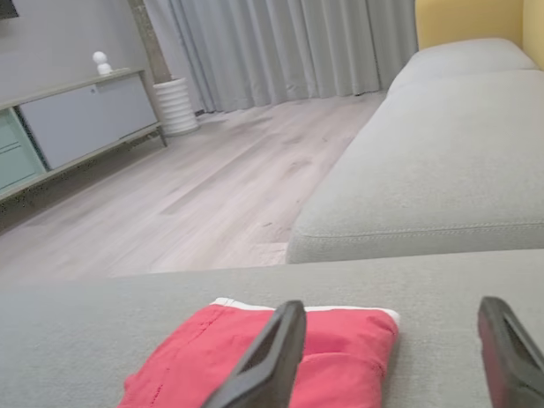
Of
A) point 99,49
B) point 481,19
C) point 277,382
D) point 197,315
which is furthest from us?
point 99,49

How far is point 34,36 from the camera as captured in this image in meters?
2.913

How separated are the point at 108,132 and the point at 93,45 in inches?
29.93

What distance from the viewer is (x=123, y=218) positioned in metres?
2.035

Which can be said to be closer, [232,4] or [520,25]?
[520,25]

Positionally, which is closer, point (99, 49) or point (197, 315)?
point (197, 315)

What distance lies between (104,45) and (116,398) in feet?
10.967

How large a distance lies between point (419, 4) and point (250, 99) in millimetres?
1831

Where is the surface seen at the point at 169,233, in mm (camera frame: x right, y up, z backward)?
(-364, -116, -1750)

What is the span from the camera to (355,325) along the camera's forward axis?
0.270m

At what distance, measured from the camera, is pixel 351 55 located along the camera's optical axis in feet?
11.776

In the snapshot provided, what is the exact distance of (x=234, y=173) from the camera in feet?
7.582

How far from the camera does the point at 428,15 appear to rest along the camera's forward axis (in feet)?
8.385

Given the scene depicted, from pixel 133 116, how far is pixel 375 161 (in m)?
2.497

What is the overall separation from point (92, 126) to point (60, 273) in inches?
50.55

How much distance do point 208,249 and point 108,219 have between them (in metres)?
0.742

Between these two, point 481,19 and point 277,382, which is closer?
point 277,382

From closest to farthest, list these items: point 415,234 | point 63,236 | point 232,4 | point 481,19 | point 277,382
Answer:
point 277,382, point 415,234, point 63,236, point 481,19, point 232,4

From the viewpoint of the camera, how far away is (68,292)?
575 millimetres

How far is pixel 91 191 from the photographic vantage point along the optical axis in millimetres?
2588

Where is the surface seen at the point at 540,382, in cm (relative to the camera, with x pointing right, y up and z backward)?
(4.9, -3.3, -6.8)

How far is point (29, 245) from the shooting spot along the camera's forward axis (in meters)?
2.024

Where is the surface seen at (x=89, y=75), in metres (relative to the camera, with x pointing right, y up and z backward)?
(-1.095, 0.776, -3.218)
